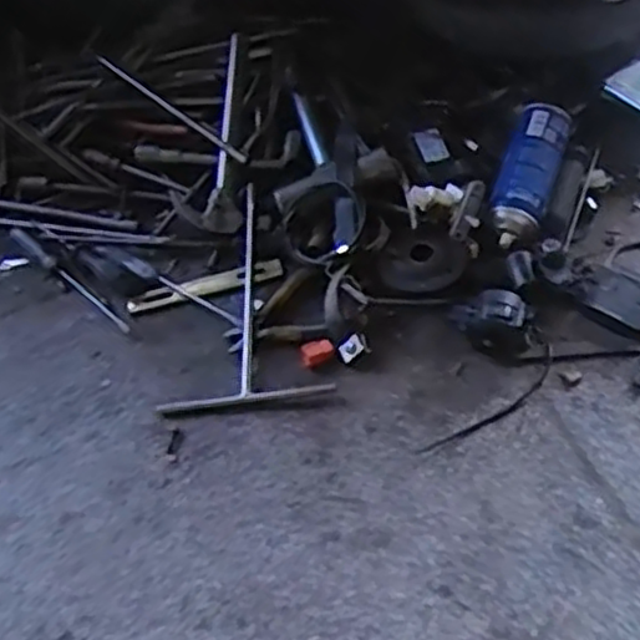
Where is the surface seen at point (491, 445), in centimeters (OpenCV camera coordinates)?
(16.7, 12.1, 82.1)

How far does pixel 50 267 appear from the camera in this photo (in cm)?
102.3

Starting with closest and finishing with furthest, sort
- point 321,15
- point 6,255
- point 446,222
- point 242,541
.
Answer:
1. point 242,541
2. point 446,222
3. point 6,255
4. point 321,15

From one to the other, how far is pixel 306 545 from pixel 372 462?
99mm

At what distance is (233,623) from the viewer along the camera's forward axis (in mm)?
767

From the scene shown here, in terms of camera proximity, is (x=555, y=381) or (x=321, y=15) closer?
(x=555, y=381)

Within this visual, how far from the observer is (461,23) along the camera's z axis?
43.67 inches

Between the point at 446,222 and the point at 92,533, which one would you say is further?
the point at 446,222

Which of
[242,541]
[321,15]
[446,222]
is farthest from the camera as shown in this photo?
[321,15]

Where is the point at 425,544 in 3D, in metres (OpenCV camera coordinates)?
(0.096, 0.201, 0.778)

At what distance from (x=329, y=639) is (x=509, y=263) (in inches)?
16.56

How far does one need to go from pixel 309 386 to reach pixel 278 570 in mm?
188

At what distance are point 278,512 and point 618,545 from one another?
312 mm

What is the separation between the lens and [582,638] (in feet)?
2.35

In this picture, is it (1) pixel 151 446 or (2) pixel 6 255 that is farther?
(2) pixel 6 255

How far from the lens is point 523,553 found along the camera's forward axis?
763mm

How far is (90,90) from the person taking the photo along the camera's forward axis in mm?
1105

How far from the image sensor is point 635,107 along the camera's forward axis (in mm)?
1013

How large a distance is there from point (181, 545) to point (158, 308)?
282 mm

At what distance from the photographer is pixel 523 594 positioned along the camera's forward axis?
2.434ft

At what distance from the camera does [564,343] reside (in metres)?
0.86

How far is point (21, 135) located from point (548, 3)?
0.71m

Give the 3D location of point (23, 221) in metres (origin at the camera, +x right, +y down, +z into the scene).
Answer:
(-0.370, -0.126, 1.087)
